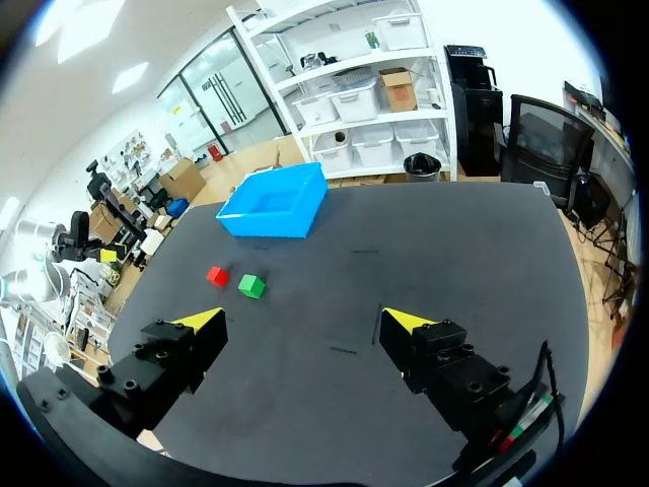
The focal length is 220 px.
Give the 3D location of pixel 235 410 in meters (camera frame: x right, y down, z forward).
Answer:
(-0.113, 0.256, 0.224)

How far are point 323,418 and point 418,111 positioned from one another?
145.3cm

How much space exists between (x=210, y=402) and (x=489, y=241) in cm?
51.0

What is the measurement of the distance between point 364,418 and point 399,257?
0.763 ft

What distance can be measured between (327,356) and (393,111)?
1.380 meters

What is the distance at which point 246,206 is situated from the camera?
1.815 feet

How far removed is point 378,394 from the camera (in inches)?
7.46

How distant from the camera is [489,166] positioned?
115.0 cm

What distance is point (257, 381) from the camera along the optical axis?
25.1 cm

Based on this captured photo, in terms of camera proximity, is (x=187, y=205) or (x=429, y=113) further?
(x=187, y=205)

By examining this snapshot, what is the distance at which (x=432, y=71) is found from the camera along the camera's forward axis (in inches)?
41.34

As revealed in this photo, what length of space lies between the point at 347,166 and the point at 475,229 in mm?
1403

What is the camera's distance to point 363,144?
1369mm

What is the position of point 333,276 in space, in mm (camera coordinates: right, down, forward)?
(32, 62, 333)

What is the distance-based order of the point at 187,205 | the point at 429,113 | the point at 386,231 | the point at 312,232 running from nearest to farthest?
the point at 386,231 < the point at 312,232 < the point at 429,113 < the point at 187,205

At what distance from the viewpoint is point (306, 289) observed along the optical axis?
33.5 centimetres

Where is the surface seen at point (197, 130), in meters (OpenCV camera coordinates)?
(-2.445, -2.268, 3.672)

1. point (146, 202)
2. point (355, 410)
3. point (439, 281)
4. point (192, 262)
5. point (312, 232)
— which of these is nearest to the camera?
point (355, 410)

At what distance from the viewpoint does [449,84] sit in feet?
2.655

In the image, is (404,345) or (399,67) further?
(399,67)

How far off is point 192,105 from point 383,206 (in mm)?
4652

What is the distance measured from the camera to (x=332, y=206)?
1.477ft

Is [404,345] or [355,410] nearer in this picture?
[404,345]
